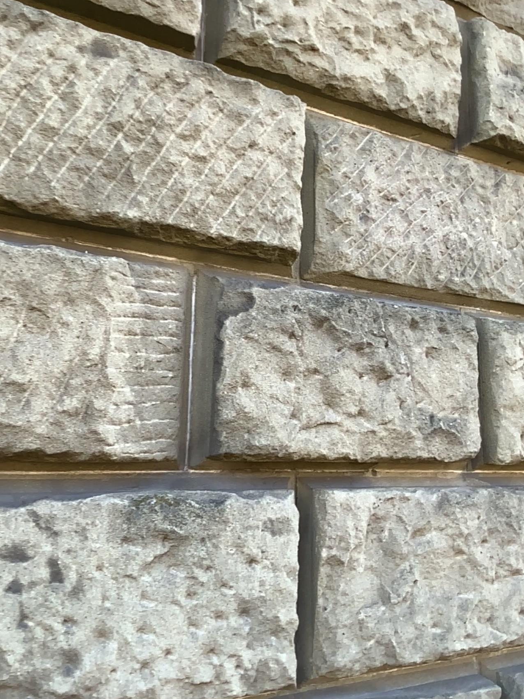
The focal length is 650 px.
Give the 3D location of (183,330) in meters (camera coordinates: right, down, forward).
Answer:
(-0.19, -0.04, 1.57)

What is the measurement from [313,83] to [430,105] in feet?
1.42

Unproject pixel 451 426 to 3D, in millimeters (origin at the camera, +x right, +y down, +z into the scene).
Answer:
(527, 214, 1815)

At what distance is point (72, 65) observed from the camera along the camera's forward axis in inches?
54.7

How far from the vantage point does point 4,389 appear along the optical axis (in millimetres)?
1251

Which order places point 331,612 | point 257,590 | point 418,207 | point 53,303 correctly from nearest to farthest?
point 53,303
point 257,590
point 331,612
point 418,207

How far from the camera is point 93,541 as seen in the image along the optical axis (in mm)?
1294

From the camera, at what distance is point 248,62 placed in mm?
1671

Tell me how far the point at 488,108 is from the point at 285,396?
1260 millimetres

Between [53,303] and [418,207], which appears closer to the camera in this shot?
[53,303]

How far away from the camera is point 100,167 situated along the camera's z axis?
1404 mm

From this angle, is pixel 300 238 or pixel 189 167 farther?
pixel 300 238

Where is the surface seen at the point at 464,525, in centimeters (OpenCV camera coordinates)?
(55, 47, 178)

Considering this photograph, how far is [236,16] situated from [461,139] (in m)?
0.86

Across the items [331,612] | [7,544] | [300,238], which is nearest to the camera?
[7,544]

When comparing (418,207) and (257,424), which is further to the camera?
(418,207)

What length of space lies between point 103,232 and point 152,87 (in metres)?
0.35

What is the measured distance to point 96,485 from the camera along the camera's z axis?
1.37 metres

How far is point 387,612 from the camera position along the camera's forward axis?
64.5 inches

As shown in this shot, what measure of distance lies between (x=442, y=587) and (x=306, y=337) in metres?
0.75

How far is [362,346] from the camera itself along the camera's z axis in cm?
169

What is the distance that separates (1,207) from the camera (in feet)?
4.45

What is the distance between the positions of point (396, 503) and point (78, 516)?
821 millimetres
